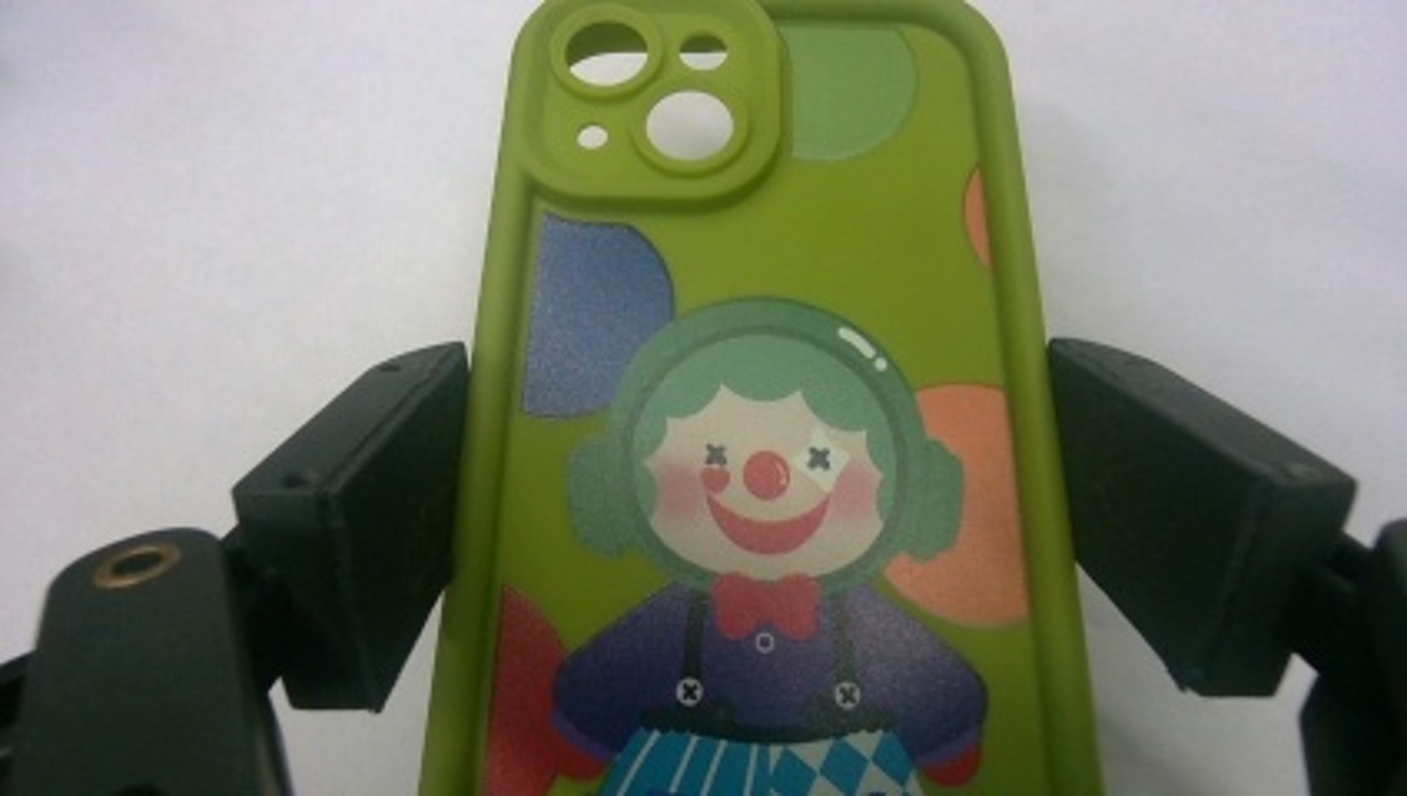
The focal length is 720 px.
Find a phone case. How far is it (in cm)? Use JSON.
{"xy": [764, 605], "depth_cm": 7.7}
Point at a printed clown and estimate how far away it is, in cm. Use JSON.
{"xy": [768, 684], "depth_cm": 7.4}
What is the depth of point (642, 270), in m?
0.090
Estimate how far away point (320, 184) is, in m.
0.166
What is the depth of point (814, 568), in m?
0.078
